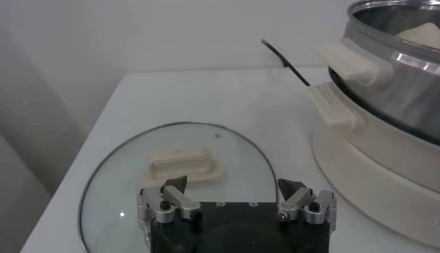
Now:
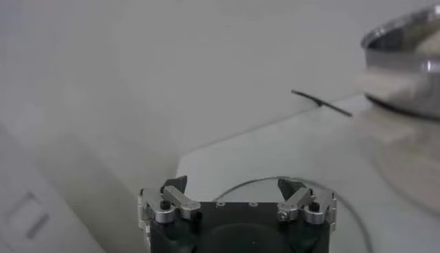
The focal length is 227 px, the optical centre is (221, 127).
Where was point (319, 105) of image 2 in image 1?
[284, 65]
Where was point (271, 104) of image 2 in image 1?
[237, 49]
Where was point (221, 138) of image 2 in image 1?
[174, 70]
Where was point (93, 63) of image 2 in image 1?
out of view
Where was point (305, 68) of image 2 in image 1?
[284, 20]
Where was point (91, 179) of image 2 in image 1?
[5, 73]
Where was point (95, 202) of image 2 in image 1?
[11, 102]
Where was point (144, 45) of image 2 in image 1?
out of view
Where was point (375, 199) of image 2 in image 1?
[298, 170]
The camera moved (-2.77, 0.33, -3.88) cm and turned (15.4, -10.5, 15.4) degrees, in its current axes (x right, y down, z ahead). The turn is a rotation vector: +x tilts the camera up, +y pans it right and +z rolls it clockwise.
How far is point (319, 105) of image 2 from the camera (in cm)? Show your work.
Match in image 1: (284, 65)
Lens distortion: small
With the camera's turn undone = (284, 65) rotated by (-15.4, 10.5, -15.4) degrees = (316, 105)
Parallax in x = 316 - 319 = -3 px, too small to triangulate
Depth by eye ~ 65.8 cm
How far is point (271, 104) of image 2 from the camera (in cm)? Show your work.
Match in image 1: (237, 49)
Lens distortion: small
With the camera's turn undone = (237, 49) rotated by (-15.4, 10.5, -15.4) degrees = (265, 105)
Parallax in x = 265 - 271 = -6 px, too small to triangulate
Depth by eye ~ 65.4 cm
